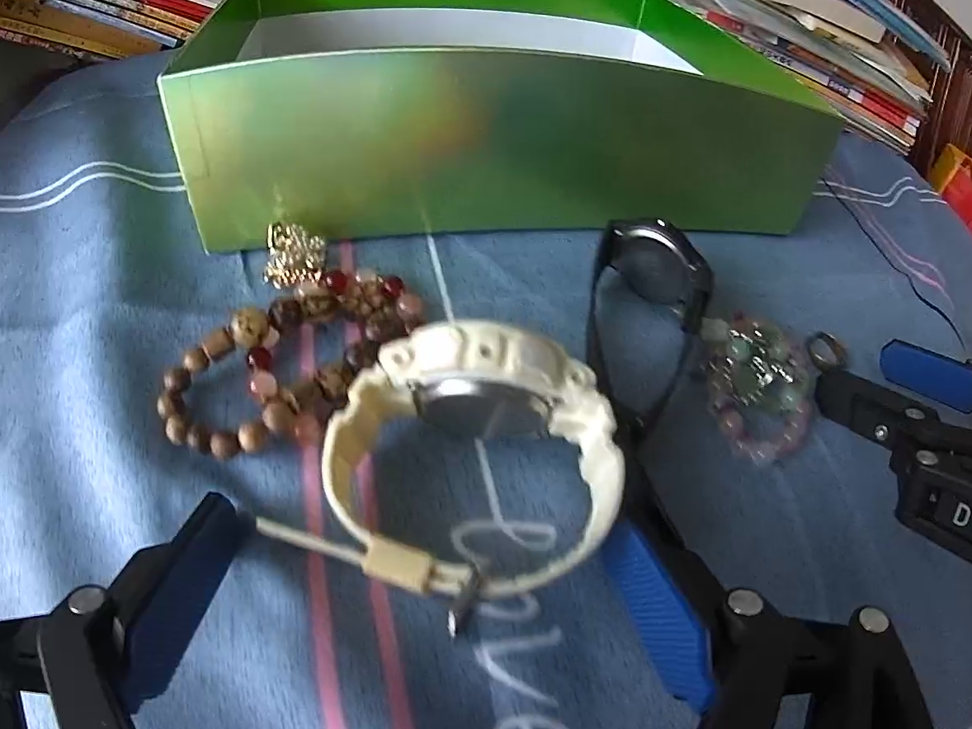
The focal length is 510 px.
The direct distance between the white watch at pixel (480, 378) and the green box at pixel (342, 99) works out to 93 mm.
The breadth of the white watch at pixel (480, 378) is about 64 mm.
